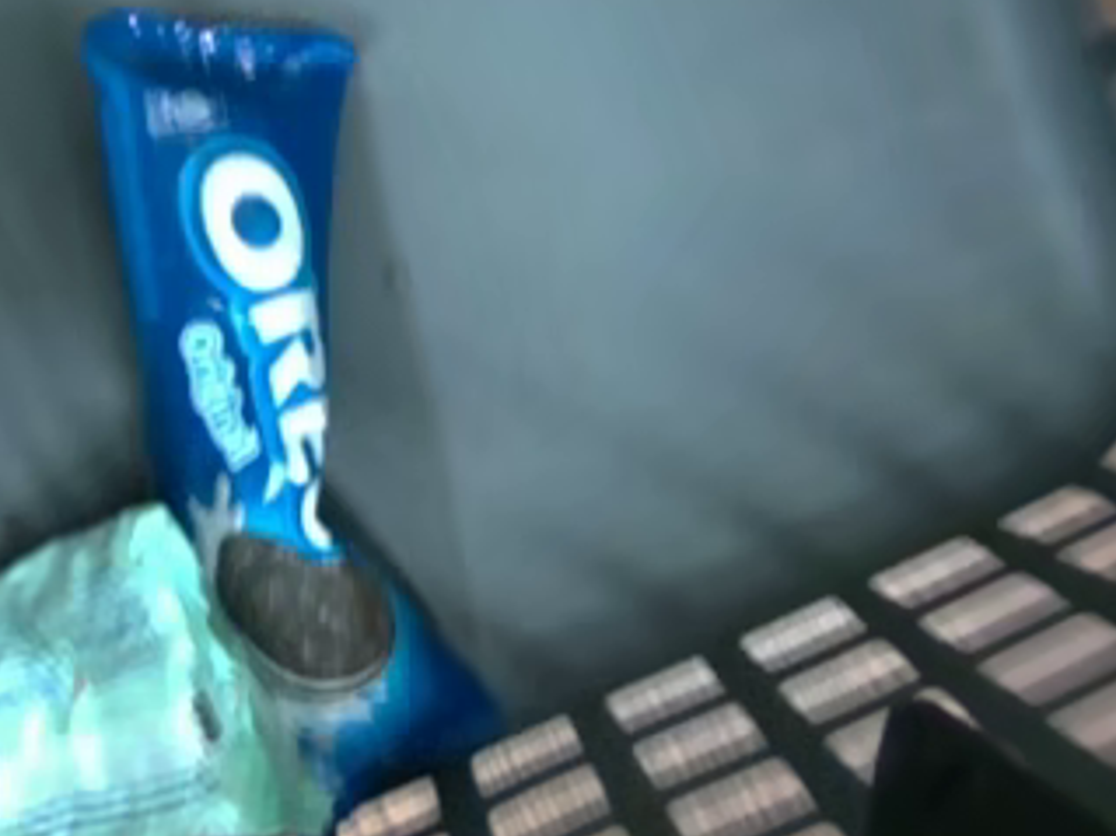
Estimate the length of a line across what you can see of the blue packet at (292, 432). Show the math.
True size ≈ 18.1 cm
Endpoints: (203, 22), (370, 791)
Apparent size = √((370 - 203)² + (791 - 22)²) = 787 px
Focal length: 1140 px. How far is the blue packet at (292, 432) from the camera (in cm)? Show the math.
Distance from the camera = focal length × true size / apparent size = 1140 × 18.1 / 787 = 26.2 cm
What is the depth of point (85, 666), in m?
0.239
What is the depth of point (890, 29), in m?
0.283
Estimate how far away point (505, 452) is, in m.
0.286
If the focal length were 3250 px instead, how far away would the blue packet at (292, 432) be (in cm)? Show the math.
Distance from the camera = focal length × true size / apparent size = 3250 × 18.1 / 787 = 74.7 cm
